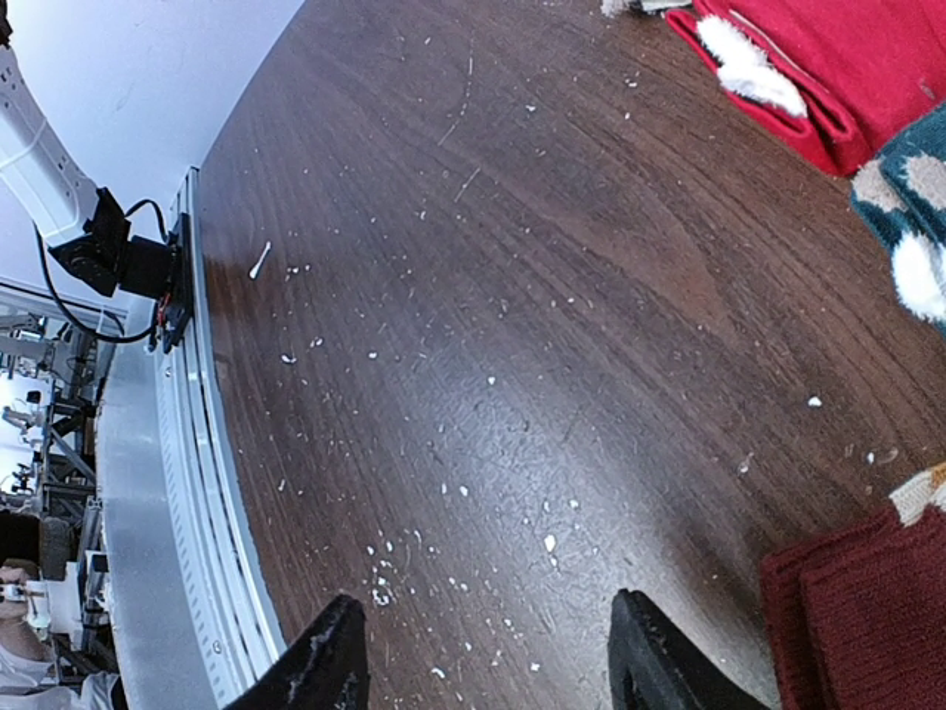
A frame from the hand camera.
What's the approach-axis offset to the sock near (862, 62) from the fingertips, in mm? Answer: About 65 millimeters
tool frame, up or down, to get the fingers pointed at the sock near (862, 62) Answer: Up
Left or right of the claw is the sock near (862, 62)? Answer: Right
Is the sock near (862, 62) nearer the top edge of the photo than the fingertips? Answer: Yes
